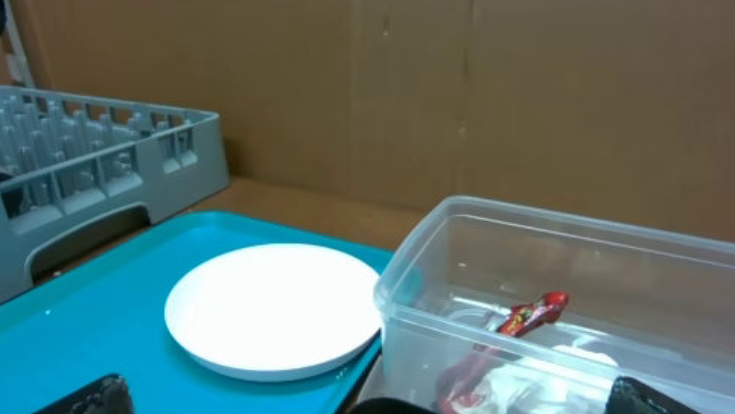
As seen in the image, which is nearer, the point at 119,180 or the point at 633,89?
the point at 633,89

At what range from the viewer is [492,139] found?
1.914ft

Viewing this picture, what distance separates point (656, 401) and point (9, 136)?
0.927 m

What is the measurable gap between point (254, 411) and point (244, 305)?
0.384 feet

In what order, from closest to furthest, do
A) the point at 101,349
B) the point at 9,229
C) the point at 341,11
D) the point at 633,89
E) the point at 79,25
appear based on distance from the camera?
1. the point at 101,349
2. the point at 9,229
3. the point at 633,89
4. the point at 341,11
5. the point at 79,25

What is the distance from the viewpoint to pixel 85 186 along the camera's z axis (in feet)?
1.674

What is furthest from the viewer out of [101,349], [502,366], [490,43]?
[490,43]

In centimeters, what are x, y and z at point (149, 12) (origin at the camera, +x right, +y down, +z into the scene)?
(-31.7, -28.2, 72.2)

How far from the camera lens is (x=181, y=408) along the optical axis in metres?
0.326

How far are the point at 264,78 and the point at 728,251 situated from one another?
0.559 metres

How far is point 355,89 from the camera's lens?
630 mm

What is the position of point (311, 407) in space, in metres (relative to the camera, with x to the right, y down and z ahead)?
(-0.038, 0.136, 0.330)

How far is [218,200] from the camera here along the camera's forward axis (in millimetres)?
675

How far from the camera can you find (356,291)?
44.0 centimetres

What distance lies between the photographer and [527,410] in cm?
25.8

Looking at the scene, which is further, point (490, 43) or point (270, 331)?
point (490, 43)

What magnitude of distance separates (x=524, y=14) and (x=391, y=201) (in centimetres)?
27.7

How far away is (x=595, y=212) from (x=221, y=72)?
0.529 metres

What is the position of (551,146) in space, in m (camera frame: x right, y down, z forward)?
(0.208, -0.068, 0.559)

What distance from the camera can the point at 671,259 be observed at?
0.365 metres

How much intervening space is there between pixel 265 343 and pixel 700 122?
0.466m

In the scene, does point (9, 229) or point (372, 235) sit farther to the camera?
point (372, 235)

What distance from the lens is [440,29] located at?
561 mm
